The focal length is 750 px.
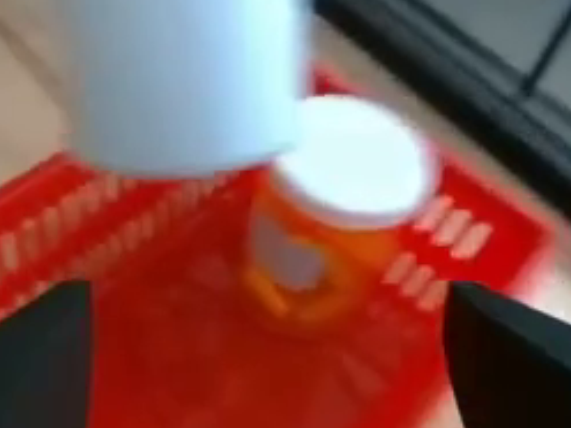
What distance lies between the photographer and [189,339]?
230 millimetres

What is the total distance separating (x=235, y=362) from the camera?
0.228 meters

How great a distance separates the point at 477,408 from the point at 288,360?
0.453 ft

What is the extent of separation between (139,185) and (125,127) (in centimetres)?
12.5

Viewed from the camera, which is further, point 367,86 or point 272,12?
point 367,86

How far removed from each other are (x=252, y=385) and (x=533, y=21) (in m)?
2.042

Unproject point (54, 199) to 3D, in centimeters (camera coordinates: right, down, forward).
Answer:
(-6.2, -0.4, 19.5)

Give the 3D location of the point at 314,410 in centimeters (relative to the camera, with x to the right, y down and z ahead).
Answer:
(0.8, 5.8, 22.4)

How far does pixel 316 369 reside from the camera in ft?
0.765

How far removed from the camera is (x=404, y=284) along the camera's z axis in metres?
0.251

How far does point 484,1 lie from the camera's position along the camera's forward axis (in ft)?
6.851

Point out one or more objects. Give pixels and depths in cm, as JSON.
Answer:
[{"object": "basket", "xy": [196, 367], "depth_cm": 22.4}]

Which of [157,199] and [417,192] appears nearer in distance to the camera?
[417,192]

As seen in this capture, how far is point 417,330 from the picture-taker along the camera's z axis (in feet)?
0.817

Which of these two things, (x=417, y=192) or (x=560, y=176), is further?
(x=560, y=176)

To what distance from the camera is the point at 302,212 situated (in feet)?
0.636

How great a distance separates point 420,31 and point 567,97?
1.652 metres

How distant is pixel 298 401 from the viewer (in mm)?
224
